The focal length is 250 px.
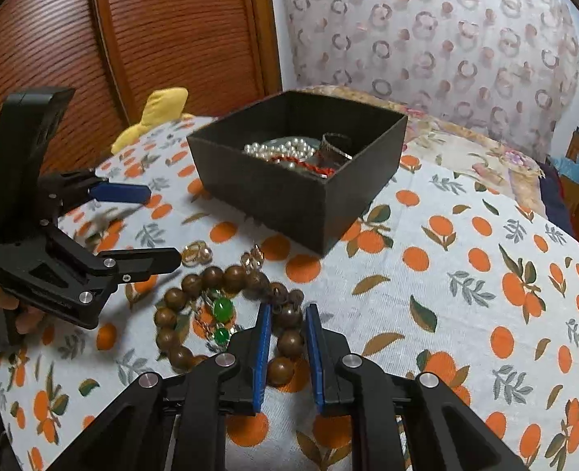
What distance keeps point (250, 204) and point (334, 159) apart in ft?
0.24

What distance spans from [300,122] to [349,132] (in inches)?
2.21

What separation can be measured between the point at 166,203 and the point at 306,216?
0.474ft

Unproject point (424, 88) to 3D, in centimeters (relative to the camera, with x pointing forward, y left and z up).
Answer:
(142.9, -98.8, 109.9)

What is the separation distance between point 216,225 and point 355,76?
2034mm

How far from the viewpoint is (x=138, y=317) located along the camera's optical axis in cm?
13.6

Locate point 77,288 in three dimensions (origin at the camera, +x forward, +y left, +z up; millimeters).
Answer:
(87, 103, -24)

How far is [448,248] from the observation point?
0.15 meters

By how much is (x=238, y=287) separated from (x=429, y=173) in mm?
200

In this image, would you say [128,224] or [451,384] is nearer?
[451,384]

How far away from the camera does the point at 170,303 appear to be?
0.13m

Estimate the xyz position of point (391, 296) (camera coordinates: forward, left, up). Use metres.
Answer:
(0.133, -0.059, -0.034)

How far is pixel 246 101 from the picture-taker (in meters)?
1.11

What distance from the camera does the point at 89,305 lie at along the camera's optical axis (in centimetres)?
8.3

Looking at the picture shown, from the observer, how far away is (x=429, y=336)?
0.371 feet

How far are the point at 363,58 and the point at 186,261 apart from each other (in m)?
2.04

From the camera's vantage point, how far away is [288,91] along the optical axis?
0.23 m

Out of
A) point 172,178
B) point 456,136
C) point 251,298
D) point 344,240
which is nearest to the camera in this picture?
point 251,298

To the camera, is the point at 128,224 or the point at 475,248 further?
the point at 128,224

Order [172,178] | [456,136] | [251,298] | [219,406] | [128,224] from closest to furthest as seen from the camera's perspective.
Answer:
[219,406]
[251,298]
[128,224]
[172,178]
[456,136]

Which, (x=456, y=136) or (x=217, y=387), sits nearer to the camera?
(x=217, y=387)

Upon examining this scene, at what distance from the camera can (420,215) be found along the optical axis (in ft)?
0.57

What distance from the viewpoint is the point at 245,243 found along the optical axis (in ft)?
0.56
